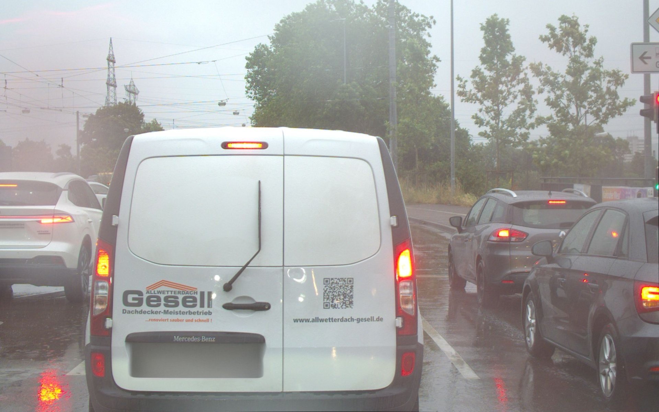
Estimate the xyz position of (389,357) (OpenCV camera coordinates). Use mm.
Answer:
(305, 765, 5822)

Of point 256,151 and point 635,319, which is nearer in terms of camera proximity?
point 256,151

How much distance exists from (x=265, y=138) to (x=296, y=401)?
4.25ft

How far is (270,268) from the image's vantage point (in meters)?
5.77

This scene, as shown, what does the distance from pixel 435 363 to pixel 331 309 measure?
585 millimetres

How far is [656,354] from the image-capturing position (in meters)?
7.26

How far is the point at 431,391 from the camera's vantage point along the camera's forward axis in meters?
5.80

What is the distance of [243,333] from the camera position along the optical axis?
575cm

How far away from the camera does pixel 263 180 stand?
581 centimetres

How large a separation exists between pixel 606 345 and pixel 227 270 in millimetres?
3275

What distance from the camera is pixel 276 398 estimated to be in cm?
572

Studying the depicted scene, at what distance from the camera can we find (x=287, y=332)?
5.78 metres

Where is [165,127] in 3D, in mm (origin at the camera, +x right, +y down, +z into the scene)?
(-794, -364, 5779)

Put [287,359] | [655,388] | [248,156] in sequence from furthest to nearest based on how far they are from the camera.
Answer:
[655,388] → [248,156] → [287,359]

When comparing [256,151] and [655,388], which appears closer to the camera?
[256,151]

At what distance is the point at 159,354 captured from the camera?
5764 mm

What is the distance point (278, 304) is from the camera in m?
5.75

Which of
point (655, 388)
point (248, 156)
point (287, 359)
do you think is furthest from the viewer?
point (655, 388)

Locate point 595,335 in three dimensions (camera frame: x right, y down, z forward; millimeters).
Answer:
(1673, 829, 7331)

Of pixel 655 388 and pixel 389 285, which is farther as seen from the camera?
pixel 655 388

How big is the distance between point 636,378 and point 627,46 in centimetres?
1674

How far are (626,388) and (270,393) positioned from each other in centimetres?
299

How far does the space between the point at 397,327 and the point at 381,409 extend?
0.41 metres
